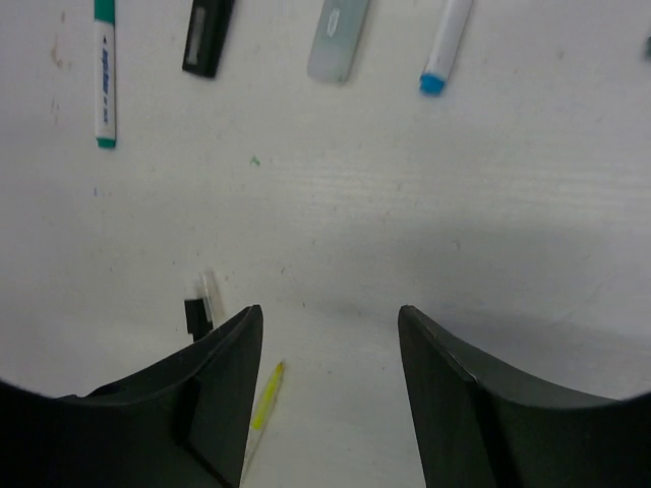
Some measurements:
how much farther is pixel (440,184) compared to pixel (558,391)
I need it in inches.
4.8
